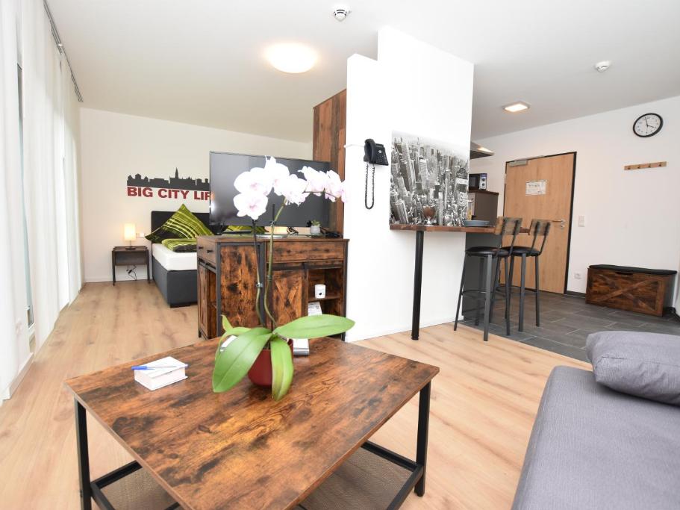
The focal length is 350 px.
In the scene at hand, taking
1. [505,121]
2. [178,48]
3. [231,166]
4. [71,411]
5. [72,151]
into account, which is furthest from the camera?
[505,121]

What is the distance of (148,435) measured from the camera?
738 millimetres

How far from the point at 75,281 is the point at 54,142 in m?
1.71

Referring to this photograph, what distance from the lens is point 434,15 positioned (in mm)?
2636

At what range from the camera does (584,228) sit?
16.2 ft

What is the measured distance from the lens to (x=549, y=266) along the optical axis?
17.4ft

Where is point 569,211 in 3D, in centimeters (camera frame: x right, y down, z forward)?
(332, -63, 508)

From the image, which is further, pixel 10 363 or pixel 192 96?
pixel 192 96

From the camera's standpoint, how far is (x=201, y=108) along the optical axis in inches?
192

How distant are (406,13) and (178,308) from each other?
11.5 ft

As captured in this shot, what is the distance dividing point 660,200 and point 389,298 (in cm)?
381

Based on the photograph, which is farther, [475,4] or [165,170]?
[165,170]

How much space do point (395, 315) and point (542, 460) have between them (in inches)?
91.5

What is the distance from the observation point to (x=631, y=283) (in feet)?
13.5

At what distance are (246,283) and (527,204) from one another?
4.94m

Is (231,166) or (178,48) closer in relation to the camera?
(231,166)

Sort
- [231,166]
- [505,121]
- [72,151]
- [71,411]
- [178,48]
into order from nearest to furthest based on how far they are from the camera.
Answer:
[71,411] < [231,166] < [178,48] < [72,151] < [505,121]

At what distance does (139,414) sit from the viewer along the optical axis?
2.67 feet

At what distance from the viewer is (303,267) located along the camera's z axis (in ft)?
8.37

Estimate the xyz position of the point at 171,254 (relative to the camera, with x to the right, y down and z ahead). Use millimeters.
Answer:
(-1887, -7, 3842)

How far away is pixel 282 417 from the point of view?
840 mm

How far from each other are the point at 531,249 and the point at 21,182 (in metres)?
3.90

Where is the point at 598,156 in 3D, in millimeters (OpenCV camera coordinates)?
(3501, -1335, 4758)
